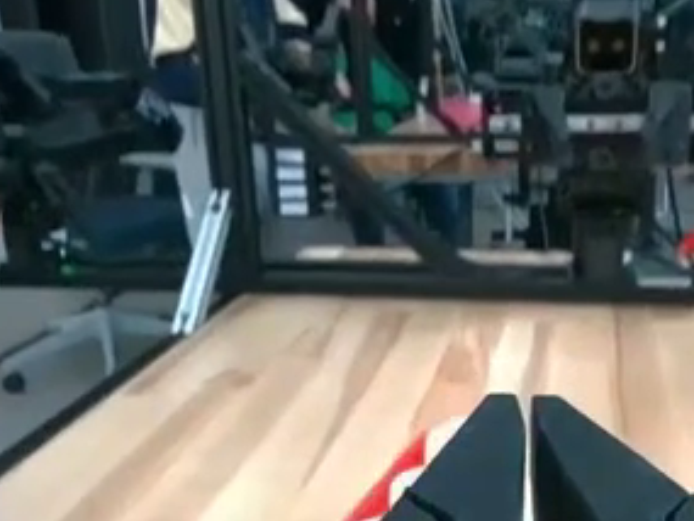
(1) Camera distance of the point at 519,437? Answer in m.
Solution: 0.09 m.
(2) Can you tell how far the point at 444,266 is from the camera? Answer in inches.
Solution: 31 in.
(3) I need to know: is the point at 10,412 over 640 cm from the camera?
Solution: Nope.
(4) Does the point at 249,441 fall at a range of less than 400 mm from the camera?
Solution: Nope.
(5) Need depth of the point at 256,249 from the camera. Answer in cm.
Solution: 83 cm.
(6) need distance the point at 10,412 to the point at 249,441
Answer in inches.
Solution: 92 in.
